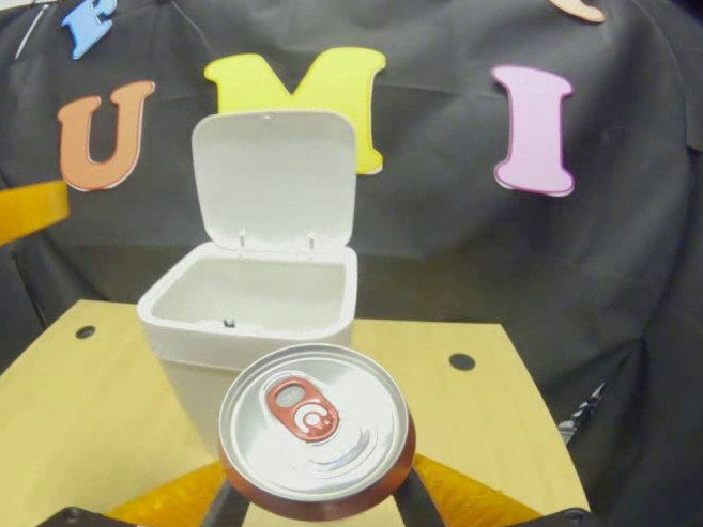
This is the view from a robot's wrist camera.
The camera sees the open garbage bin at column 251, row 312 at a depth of 17.8 inches.
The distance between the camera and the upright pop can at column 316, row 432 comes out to 3.6 inches.
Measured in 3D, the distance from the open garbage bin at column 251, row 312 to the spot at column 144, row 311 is 7.9 inches.
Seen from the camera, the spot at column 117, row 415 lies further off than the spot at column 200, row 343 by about 6.2 inches.
